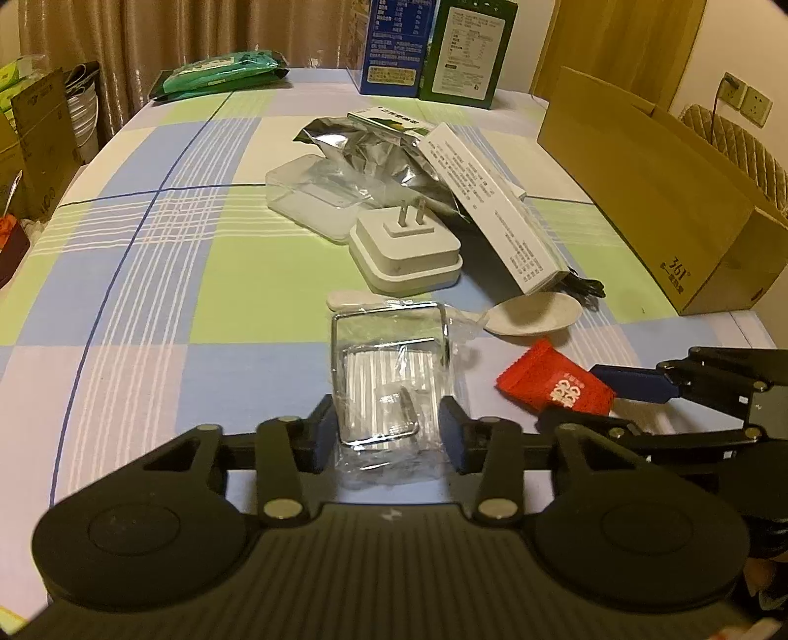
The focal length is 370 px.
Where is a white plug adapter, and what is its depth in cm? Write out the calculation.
Location: (406, 251)
Edges: (351, 257), (460, 245)
Size in pixels = √((460 − 351)² + (257 − 245)²) = 110 px
Physical size ≈ 7.1 cm
Distance from the camera = focal length × physical size / size in pixels = 370 × 7.1 / 110 = 23.9 cm
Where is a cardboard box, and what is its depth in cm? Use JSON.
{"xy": [655, 187], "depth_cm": 27.6}
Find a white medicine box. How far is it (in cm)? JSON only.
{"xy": [492, 207], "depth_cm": 20.4}
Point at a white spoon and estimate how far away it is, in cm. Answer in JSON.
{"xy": [532, 315], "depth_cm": 22.0}
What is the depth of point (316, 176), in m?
0.31
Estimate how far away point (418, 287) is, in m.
0.23
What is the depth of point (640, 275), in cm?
29.7
